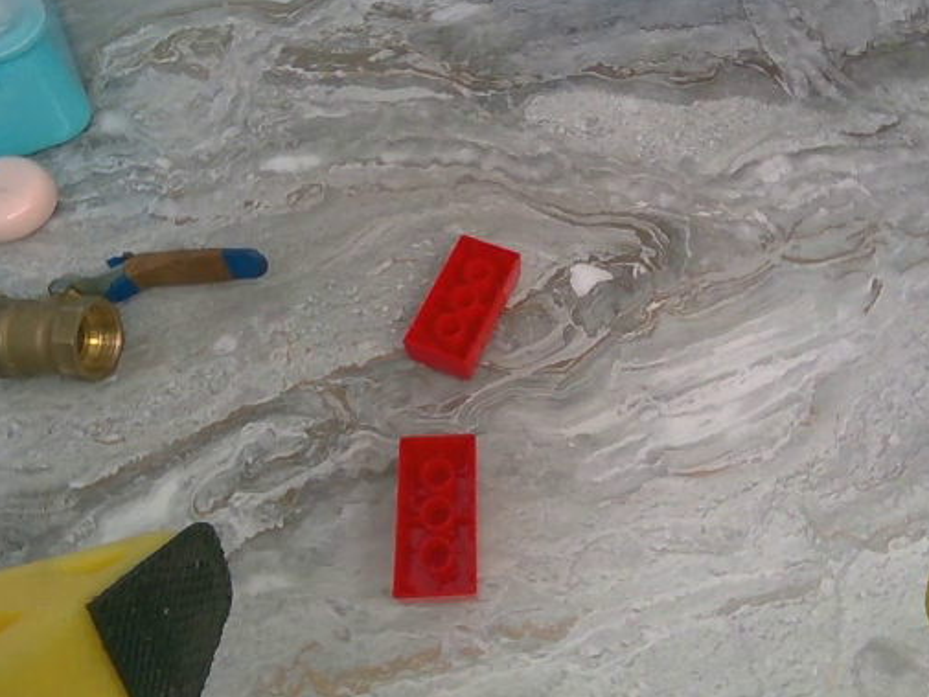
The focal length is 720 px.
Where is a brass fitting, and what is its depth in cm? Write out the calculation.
Pixel: (67, 333)
Edge pixels: (43, 373), (44, 297)
Size in the image = √((44 − 43)² + (373 − 297)²) = 76 px
Real size ≈ 3.3 cm
Depth = focal length × real size / size in the image = 720 × 3.3 / 76 = 31.3 cm
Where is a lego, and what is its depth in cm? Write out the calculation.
Pixel: (451, 330)
Edge pixels: (433, 366), (494, 245)
Size in the image = √((494 − 433)² + (366 − 245)²) = 136 px
Real size ≈ 6.6 cm
Depth = focal length × real size / size in the image = 720 × 6.6 / 136 = 34.9 cm
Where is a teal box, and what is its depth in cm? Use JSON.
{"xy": [26, 103], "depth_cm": 36.9}
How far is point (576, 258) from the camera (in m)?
0.38
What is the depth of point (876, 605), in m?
0.30
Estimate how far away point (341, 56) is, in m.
0.45
